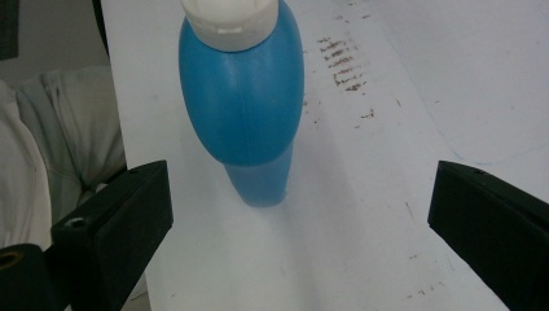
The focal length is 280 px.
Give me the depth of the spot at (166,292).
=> 24 cm
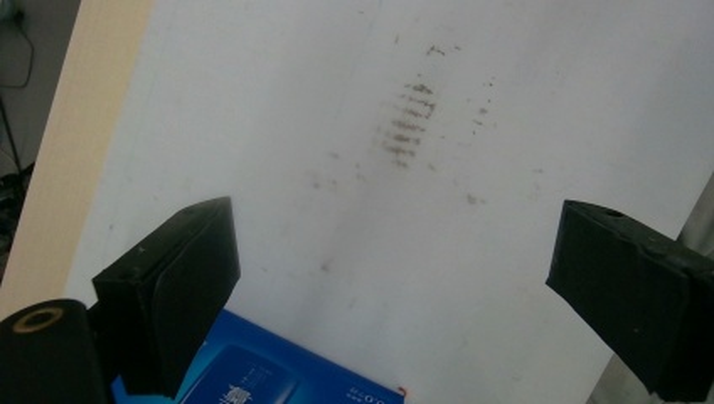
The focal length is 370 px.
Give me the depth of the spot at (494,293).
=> 32 cm
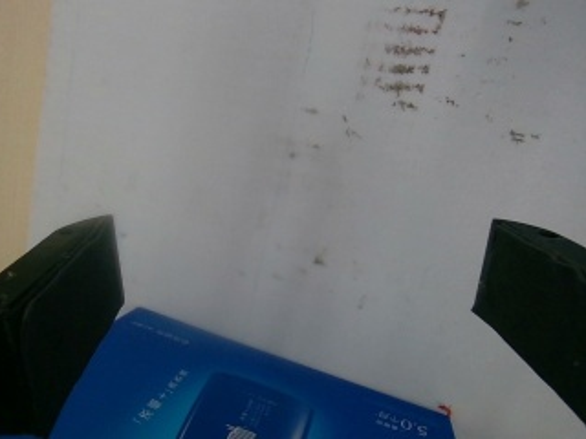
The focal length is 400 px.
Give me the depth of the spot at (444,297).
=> 27 cm
